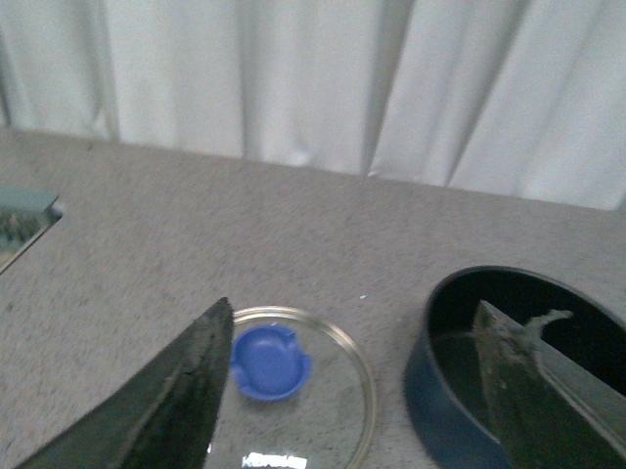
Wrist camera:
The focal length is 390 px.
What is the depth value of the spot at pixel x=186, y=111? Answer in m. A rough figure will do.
0.57 m

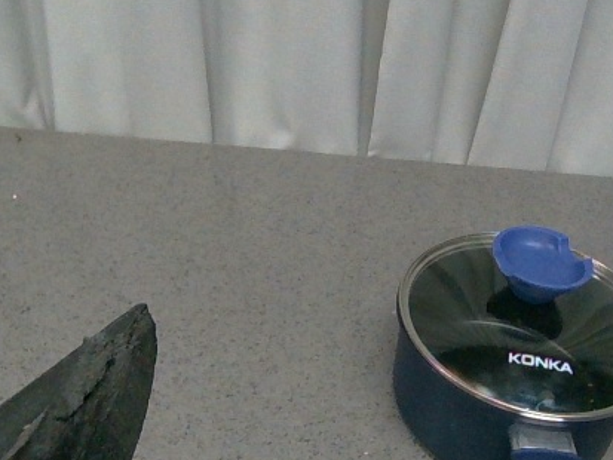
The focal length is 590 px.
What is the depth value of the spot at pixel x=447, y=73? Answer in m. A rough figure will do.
0.67 m

